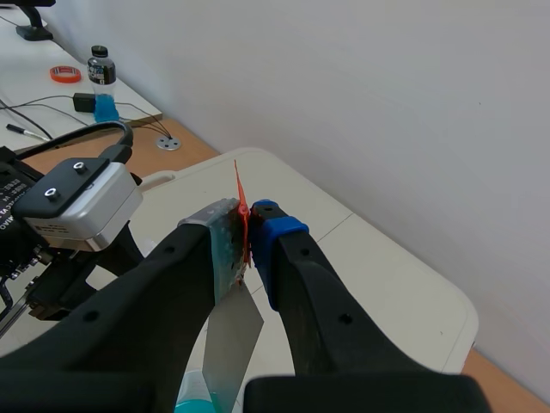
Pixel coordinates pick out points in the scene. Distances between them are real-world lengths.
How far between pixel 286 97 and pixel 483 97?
0.415m

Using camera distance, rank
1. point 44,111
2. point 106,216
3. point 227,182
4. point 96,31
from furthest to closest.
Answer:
point 96,31, point 44,111, point 227,182, point 106,216

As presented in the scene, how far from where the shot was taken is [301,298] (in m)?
0.077

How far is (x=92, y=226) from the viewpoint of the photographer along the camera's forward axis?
0.511ft

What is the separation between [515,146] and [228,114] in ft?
2.267

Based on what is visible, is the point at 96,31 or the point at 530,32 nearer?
the point at 530,32

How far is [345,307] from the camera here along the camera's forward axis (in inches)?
2.71

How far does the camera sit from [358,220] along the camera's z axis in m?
0.634

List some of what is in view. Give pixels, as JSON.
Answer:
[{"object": "metal plate", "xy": [229, 330]}, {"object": "orange handle", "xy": [241, 202]}]

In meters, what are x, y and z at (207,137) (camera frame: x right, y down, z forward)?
(-0.228, -0.213, 1.063)

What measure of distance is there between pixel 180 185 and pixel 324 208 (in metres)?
0.266

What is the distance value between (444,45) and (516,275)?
442 mm

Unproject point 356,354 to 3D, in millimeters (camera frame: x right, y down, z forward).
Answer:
(13, 26, 58)

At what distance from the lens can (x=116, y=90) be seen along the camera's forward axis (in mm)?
1163

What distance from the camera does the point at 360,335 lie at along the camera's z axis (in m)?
0.062

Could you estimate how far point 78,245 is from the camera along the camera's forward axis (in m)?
0.165

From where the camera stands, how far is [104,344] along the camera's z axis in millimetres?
59

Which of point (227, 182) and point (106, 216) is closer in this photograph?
point (106, 216)
